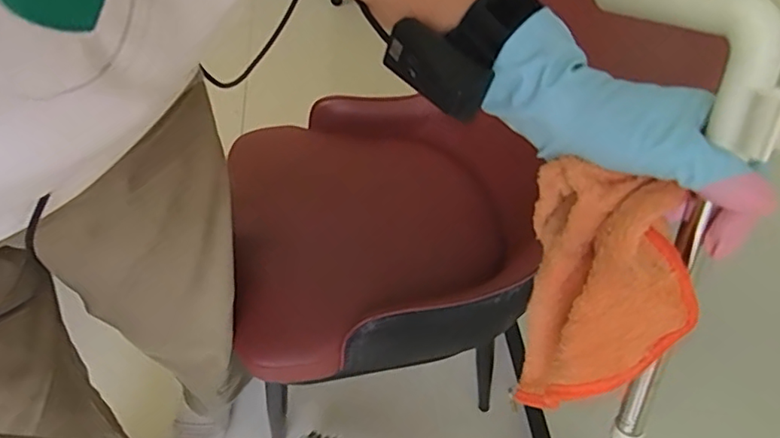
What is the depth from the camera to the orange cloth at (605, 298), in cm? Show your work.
Edge pixels: (573, 156), (573, 400)
Real span across the line of sight: about 15.7 cm
Span in the image = 400 - 156 = 244 px
Focal length: about 540 px
Distance = focal length * real span / span in the image = 540 * 15.7 / 244 = 34.7 cm
